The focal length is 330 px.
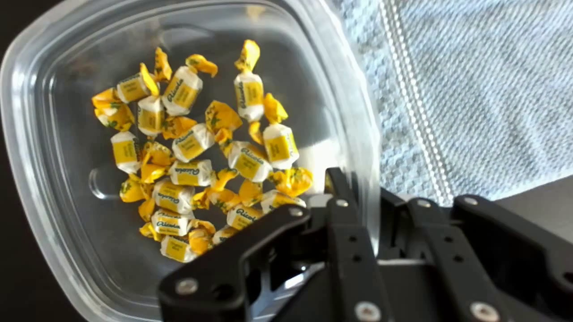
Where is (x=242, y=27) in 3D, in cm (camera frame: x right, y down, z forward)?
(-2.5, -7.4, 18.1)

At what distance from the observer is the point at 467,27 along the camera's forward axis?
0.26 meters

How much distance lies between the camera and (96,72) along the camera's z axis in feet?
0.63

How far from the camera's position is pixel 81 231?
201 millimetres

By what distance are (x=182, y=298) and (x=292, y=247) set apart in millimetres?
48

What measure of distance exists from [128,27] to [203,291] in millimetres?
161

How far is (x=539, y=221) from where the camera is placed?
0.27 meters

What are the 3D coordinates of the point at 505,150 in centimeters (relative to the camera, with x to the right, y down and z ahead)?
(17.5, -1.0, 26.6)

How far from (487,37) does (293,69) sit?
177 mm

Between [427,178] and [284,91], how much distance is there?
0.14 m

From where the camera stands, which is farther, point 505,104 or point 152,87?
point 505,104

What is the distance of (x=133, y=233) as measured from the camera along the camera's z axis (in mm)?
215

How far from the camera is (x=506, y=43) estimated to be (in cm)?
26.2

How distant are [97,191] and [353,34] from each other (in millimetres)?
207

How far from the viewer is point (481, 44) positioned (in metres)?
0.26

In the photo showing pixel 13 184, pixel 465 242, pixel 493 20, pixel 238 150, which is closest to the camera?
pixel 465 242

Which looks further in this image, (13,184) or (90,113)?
(13,184)

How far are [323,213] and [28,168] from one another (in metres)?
0.16

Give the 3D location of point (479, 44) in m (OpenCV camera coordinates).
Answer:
(0.150, -0.092, 0.259)

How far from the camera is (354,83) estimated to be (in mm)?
141

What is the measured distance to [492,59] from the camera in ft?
0.86

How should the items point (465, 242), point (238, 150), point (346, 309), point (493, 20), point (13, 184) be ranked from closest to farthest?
point (346, 309) < point (465, 242) < point (238, 150) < point (13, 184) < point (493, 20)

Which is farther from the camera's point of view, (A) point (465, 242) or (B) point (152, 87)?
(B) point (152, 87)
